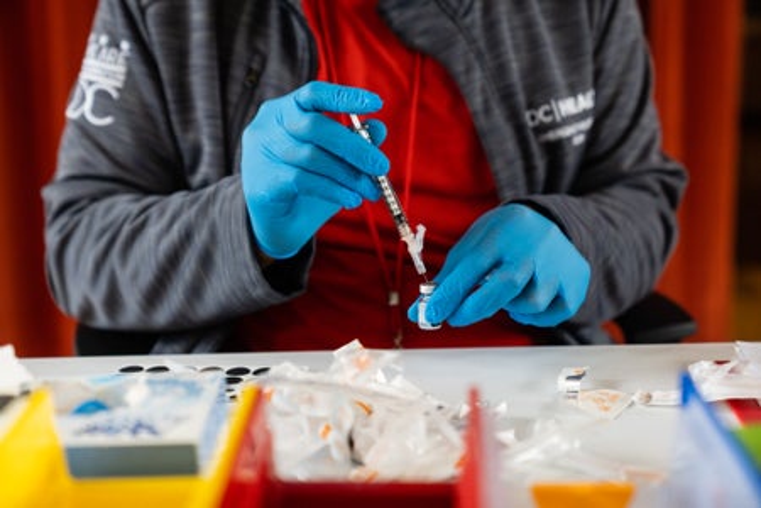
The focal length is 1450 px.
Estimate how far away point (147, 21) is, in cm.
132.6
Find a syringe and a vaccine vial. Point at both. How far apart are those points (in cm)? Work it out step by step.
Syringe: at (396, 209), depth ≈ 112.2 cm
Vaccine vial: at (423, 307), depth ≈ 113.8 cm
Offset across the image ≈ 7.9 cm
Depth offset = 113.8 − 112.2 = 1.6 cm
Distance = √(offset across the image² + depth offset²) = √(7.9² + 1.6²) = 8.1 cm
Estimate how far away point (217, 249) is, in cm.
123.4
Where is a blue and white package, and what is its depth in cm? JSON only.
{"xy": [141, 424], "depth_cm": 79.6}
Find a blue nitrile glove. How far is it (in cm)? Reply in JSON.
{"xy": [509, 273], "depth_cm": 116.1}
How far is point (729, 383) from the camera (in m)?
1.026
